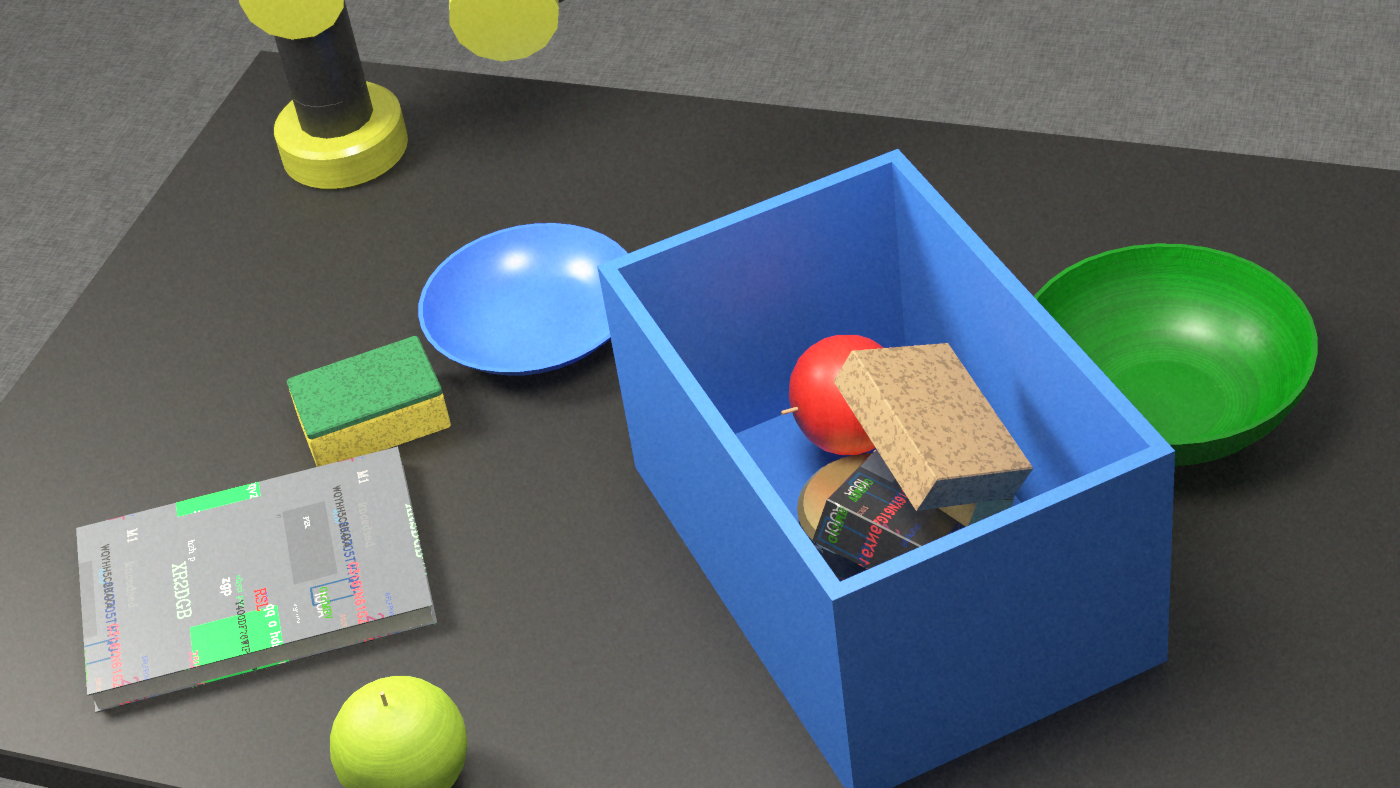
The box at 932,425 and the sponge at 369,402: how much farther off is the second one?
0.7 ft
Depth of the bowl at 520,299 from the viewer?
5.3 ft
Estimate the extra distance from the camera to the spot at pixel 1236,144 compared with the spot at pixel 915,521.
5.7 ft
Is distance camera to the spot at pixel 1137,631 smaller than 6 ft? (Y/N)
Y
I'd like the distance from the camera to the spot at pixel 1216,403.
4.8 ft
